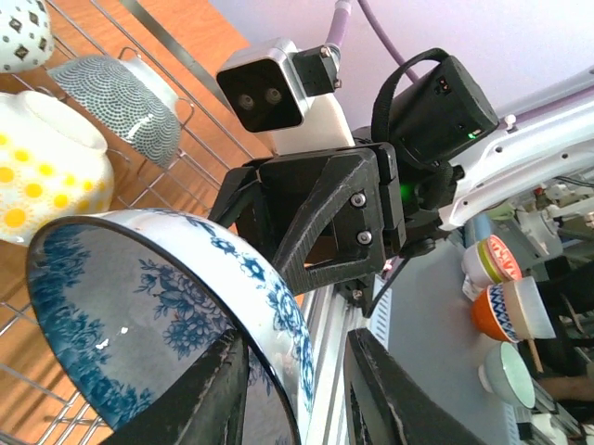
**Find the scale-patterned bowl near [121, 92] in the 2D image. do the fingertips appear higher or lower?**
Lower

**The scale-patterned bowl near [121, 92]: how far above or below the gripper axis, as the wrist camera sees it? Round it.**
4 centimeters up

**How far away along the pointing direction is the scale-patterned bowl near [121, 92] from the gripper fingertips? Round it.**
Roughly 22 centimeters

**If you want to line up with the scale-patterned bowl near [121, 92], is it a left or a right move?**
Left

